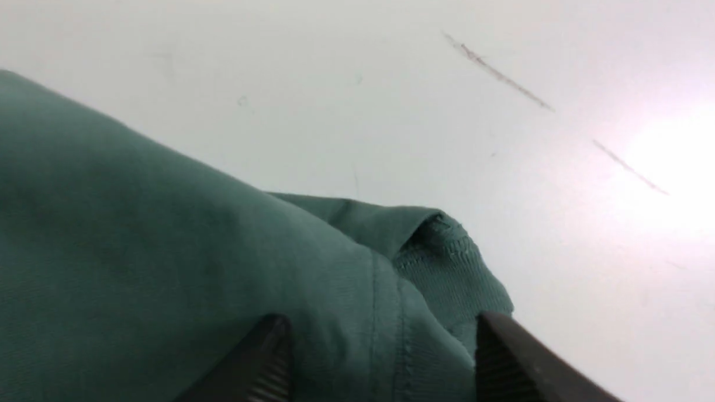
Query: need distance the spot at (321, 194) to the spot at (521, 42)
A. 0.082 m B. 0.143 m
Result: A. 0.082 m
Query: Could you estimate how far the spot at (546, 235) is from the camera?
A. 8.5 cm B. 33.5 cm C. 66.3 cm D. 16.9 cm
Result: D. 16.9 cm
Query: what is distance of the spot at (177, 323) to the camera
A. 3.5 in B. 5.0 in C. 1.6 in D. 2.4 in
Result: B. 5.0 in
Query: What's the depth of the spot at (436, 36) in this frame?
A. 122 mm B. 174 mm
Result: B. 174 mm
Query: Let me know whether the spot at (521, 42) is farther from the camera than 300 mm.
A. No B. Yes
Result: A. No
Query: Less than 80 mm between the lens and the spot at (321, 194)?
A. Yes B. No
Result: B. No
